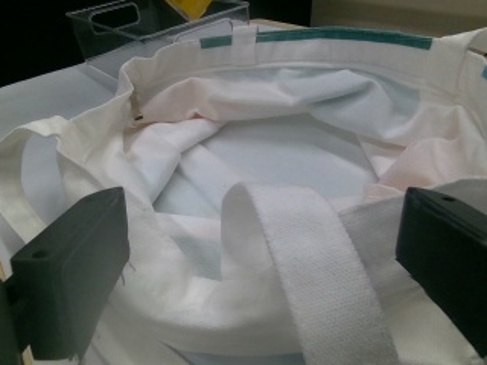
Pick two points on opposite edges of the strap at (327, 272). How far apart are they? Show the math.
Physical span ≈ 2.2 cm
Edge pixels: (283, 288), (361, 261)
Apparent span = sqrt((361 - 283)^2 + (288 - 261)^2) = 83 px
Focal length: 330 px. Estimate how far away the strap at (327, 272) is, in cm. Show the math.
Distance from the camera = focal length * physical span / apparent span = 330 * 2.2 / 83 = 8.7 cm
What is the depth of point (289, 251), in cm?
9.0
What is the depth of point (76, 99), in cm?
43.0
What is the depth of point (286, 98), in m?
0.28
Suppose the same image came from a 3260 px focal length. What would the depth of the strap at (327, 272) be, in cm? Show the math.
Distance from the camera = focal length * physical span / apparent span = 3260 * 2.2 / 83 = 86.4 cm
